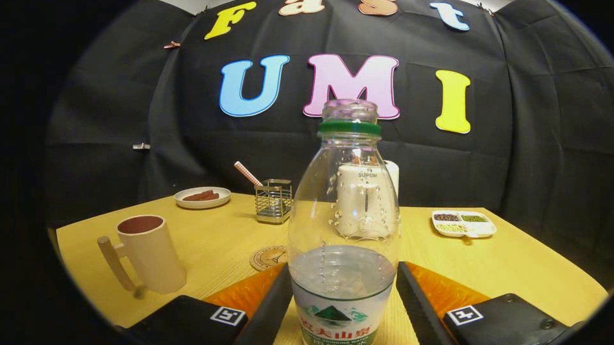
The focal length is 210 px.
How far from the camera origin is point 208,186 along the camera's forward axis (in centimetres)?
91.9

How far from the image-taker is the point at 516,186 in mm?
525

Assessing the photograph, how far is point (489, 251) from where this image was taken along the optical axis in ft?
0.826

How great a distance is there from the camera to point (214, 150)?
2.831 feet

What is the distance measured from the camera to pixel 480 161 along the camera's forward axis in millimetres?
594

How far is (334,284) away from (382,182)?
0.069 metres

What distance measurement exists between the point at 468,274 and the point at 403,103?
646 mm

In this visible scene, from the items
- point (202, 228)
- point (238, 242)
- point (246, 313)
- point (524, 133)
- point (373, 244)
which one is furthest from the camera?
point (524, 133)

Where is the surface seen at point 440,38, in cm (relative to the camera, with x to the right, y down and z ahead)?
(52.3, -68.7, 58.5)

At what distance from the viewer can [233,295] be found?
0.095 metres

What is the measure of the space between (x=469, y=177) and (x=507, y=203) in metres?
0.253

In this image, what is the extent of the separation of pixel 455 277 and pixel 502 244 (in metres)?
0.185

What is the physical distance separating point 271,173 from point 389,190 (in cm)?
71.2

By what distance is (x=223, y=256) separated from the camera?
30.8 centimetres

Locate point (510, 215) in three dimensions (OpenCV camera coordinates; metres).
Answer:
(0.821, 0.199, 0.542)

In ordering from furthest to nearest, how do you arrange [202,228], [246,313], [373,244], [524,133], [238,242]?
[524,133] → [202,228] → [238,242] → [373,244] → [246,313]

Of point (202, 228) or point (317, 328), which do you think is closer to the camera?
point (317, 328)

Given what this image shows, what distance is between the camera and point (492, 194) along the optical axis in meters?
0.591

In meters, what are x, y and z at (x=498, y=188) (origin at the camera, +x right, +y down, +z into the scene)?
(0.758, 0.066, 0.581)

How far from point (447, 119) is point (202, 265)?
845mm

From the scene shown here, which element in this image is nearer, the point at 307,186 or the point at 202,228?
the point at 307,186

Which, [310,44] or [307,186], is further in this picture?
[310,44]

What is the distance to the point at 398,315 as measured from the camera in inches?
6.23
